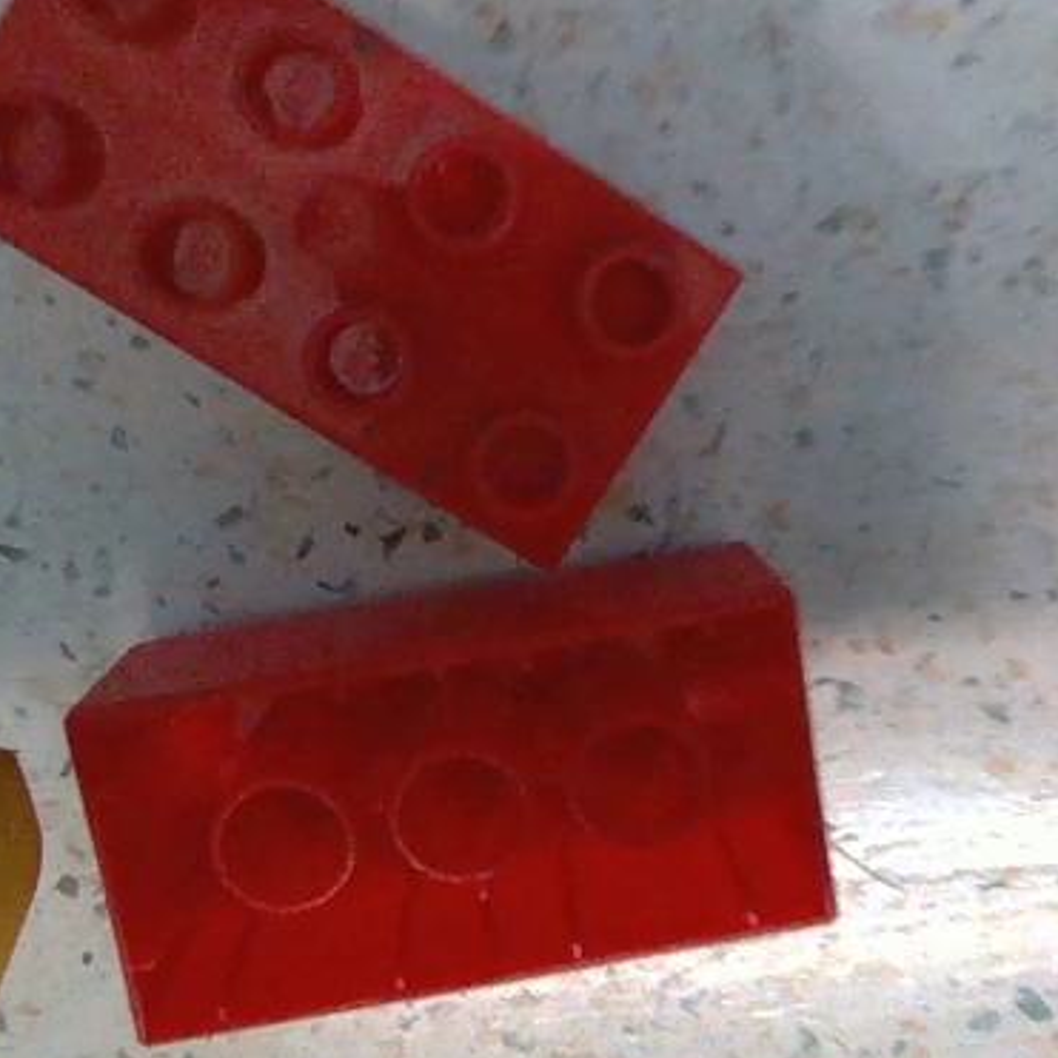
viewer distance to the red studded plastic brick at (509, 779)	3.9 inches
the red studded plastic brick at (509, 779) estimated length	2.5 inches
the red studded plastic brick at (509, 779) aperture needed	1.4 inches
